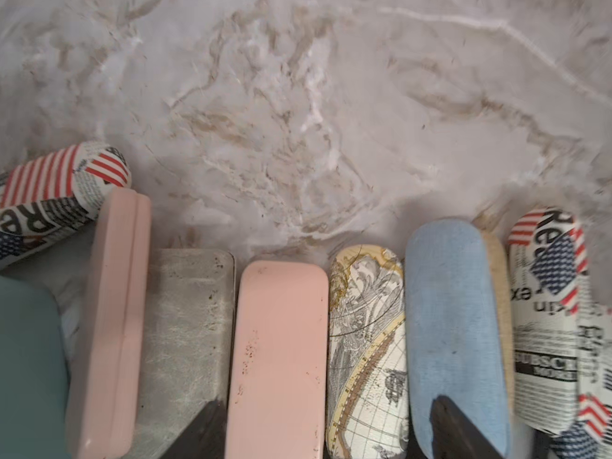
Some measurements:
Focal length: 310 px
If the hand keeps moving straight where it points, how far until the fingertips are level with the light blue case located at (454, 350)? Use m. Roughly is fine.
0.09
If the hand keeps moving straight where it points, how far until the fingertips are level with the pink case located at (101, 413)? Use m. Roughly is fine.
0.06
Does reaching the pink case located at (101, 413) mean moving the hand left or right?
left
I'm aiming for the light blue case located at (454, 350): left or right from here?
right
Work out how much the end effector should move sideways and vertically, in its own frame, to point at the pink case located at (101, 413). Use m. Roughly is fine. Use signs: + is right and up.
(-0.13, -0.08)
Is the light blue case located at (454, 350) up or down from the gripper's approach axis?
down
